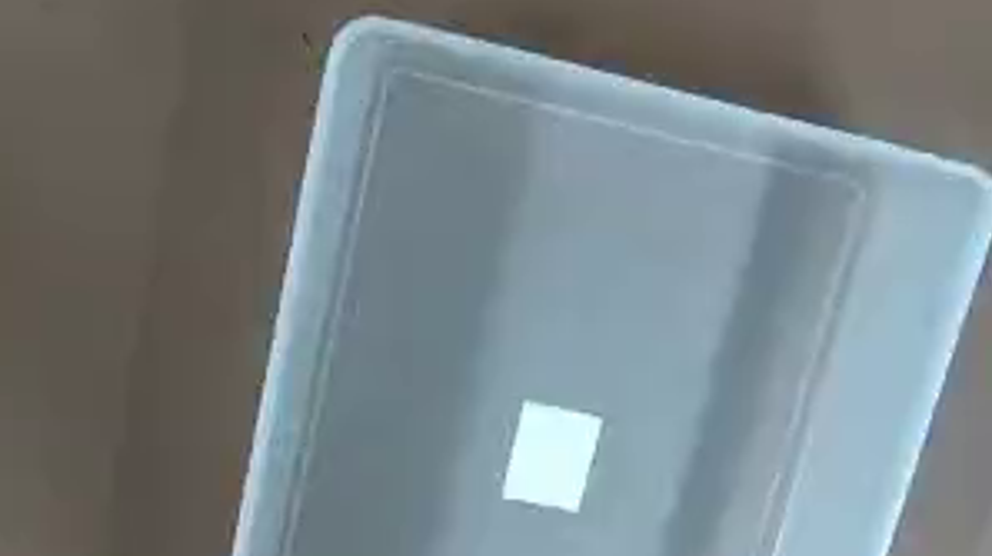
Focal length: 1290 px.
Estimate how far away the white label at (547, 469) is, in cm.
58.5
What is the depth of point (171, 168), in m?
0.535
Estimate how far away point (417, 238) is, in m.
0.549
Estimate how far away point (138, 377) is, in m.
0.556
